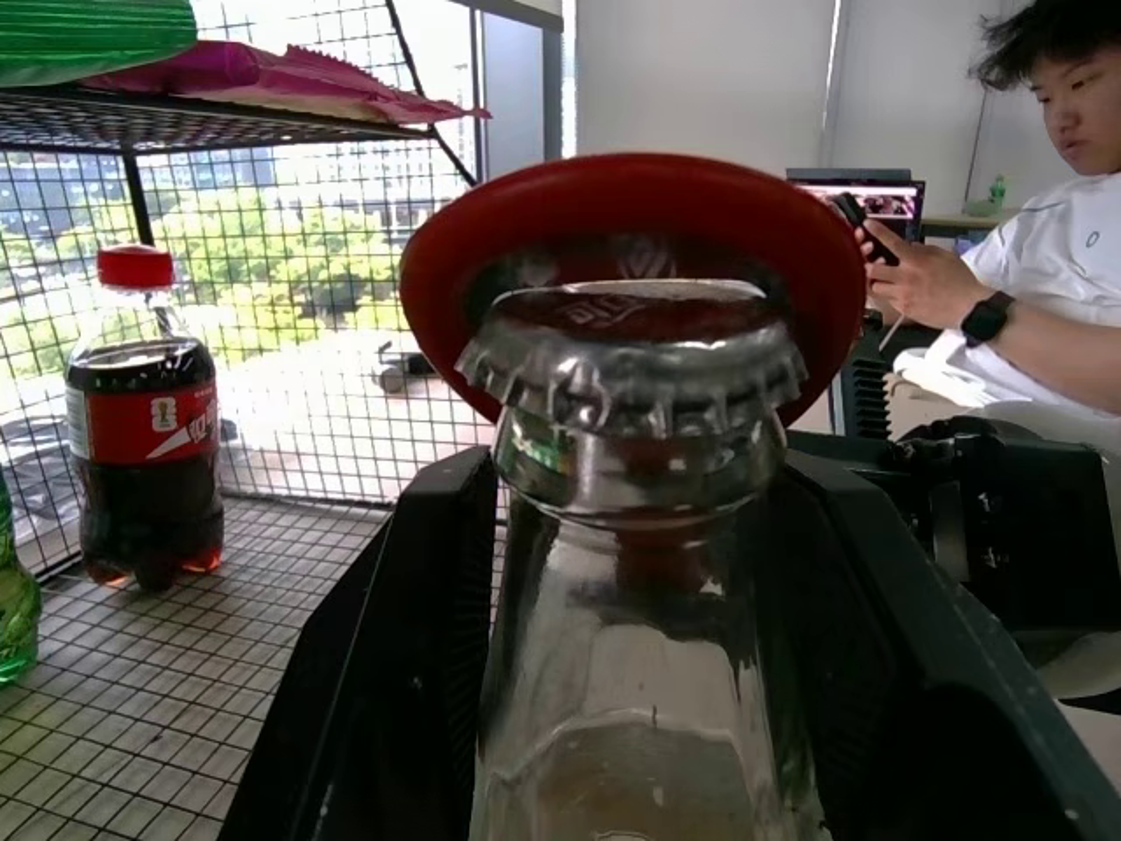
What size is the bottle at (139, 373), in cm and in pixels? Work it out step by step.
True span ≈ 15.6 cm
Endpoints: (130, 247), (155, 589)
Span in pixels = sqrt((155 - 130)^2 + (589 - 247)^2) = 343 px
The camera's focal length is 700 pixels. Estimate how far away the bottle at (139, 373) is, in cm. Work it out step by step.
Depth = focal length * true span / span in pixels = 700 * 15.6 / 343 = 31.8 cm
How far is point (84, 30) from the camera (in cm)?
13.9
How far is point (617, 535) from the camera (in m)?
0.076
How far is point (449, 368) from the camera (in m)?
0.086
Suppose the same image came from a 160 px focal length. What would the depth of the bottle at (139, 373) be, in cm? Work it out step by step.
Depth = focal length * true span / span in pixels = 160 * 15.6 / 343 = 7.3 cm
